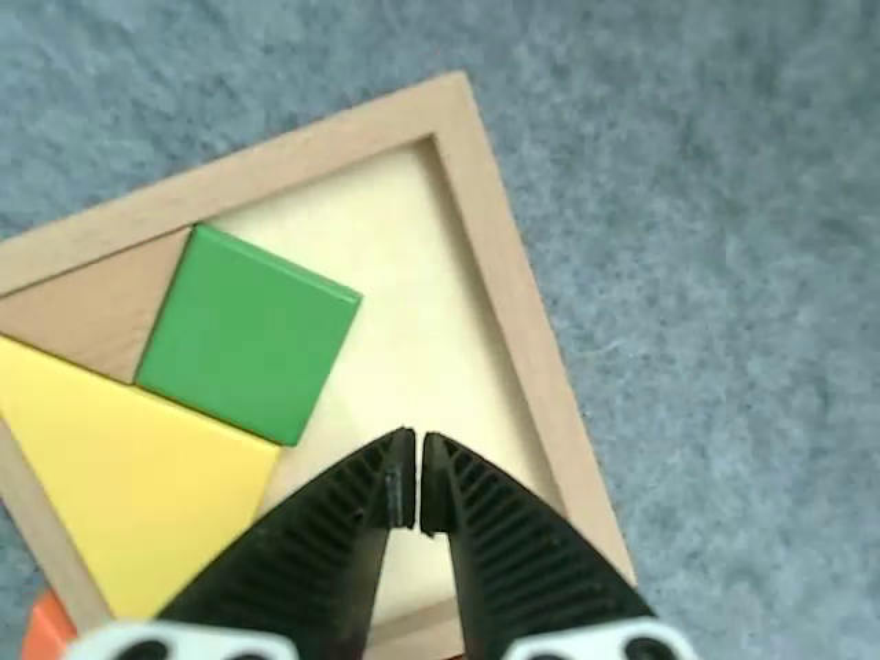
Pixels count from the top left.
If this photo were rotated 180 degrees, which would then sit nearer the top edge, the large yellow triangle @ (151, 484) or the green square @ (252, 326)?
=> the large yellow triangle
Measuring distance in pixels from the image's bottom edge, which of the large yellow triangle @ (151, 484) or the green square @ (252, 326) is closer?
=> the large yellow triangle
Should the camera pan right to bring the green square @ (252, 326) to the centre of the shot?
=> no
If the green square @ (252, 326) were pushed a little toward the left edge of the frame, would it get farther from the centre?
=> yes
